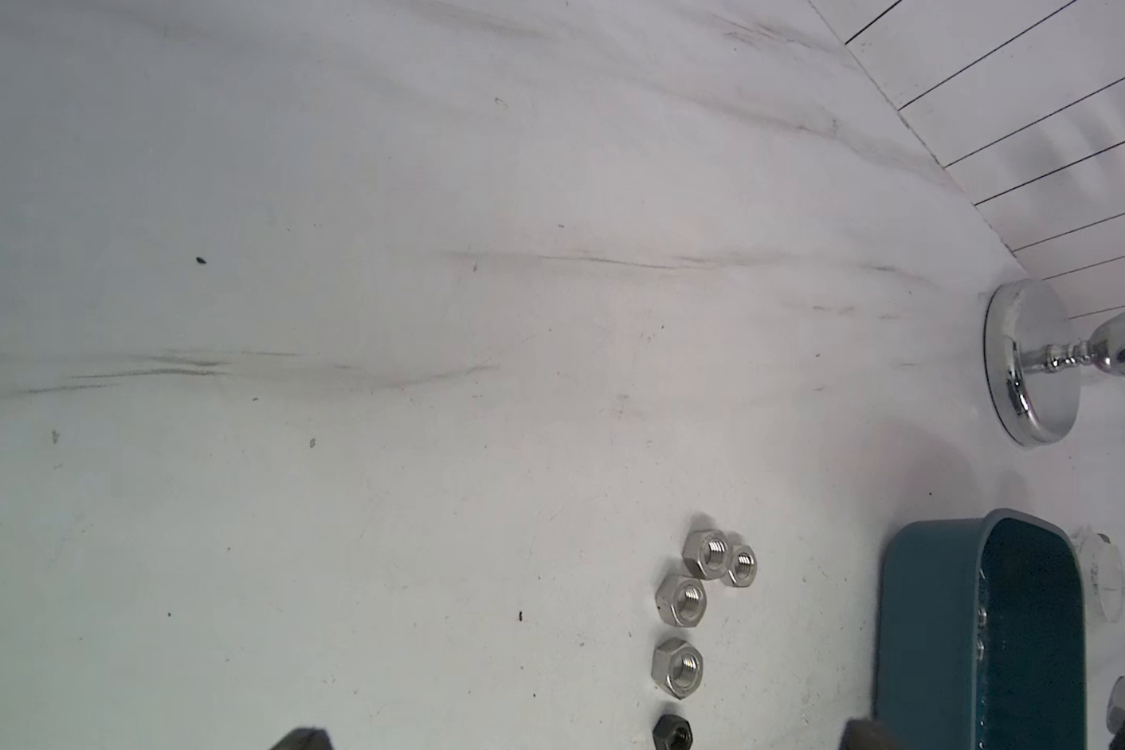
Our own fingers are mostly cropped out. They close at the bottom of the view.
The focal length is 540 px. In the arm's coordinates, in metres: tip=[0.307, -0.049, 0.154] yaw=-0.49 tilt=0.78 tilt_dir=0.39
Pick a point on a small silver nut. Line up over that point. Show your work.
Small silver nut: pixel (680, 661)
Spot straight below the gripper: (376, 610)
Error right in the picture ≈ 0.157 m
Error up in the picture ≈ -0.040 m
Picture right, in the arm's axes = (cos(yaw), sin(yaw)) = (cos(-0.49), sin(-0.49)) = (0.882, -0.471)
Picture up, in the arm's axes = (-sin(yaw), cos(yaw)) = (0.471, 0.882)
Move = error right · picture right + error up · picture up = 0.157 · (0.882, -0.471) + (-0.040) · (0.471, 0.882) = (0.120, -0.109) m
Goal = tip + move = (0.307, -0.049) + (0.120, -0.109) = (0.427, -0.158) m
Length of the move = √(0.120² + (-0.109)²) = 0.162 m
Lined up before the move (within 0.02 m)? 0.162 ≥ 0.02, so no
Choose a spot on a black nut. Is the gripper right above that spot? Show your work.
Black nut: pixel (674, 733)
Spot straight below the gripper: (376, 610)
Error right in the picture ≈ 0.149 m
Error up in the picture ≈ -0.071 m
Picture right, in the arm's axes = (cos(yaw), sin(yaw)) = (cos(-0.49), sin(-0.49)) = (0.882, -0.471)
Picture up, in the arm's axes = (-sin(yaw), cos(yaw)) = (0.471, 0.882)
Move = error right · picture right + error up · picture up = 0.149 · (0.882, -0.471) + (-0.071) · (0.471, 0.882) = (0.098, -0.133) m
Goal = tip + move = (0.307, -0.049) + (0.098, -0.133) = (0.405, -0.182) m
Length of the move = √(0.098² + (-0.133)²) = 0.165 m
Lined up (within 0.02 m)? 0.165 ≥ 0.02, so no
